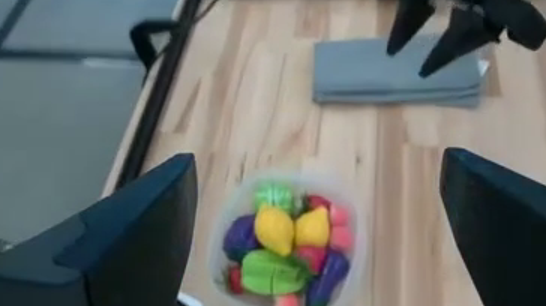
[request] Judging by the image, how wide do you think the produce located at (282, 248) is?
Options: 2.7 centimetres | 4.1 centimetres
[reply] 4.1 centimetres
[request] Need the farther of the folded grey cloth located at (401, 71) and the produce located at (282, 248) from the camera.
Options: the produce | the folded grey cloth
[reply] the folded grey cloth
